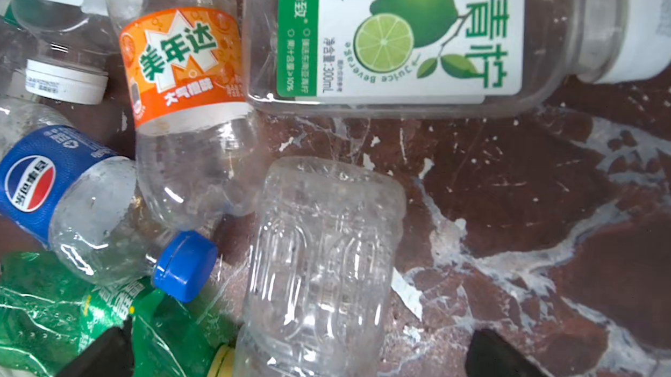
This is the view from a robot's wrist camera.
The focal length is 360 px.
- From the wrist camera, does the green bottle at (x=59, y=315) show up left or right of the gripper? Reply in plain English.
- Left, no doubt.
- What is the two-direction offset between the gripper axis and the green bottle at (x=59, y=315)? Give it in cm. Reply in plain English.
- It's 12.5 centimeters to the left and 8.2 centimeters down in the gripper's frame.
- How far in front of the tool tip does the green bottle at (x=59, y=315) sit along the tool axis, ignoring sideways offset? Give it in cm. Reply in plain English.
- 7.5 centimeters in the pointing direction.
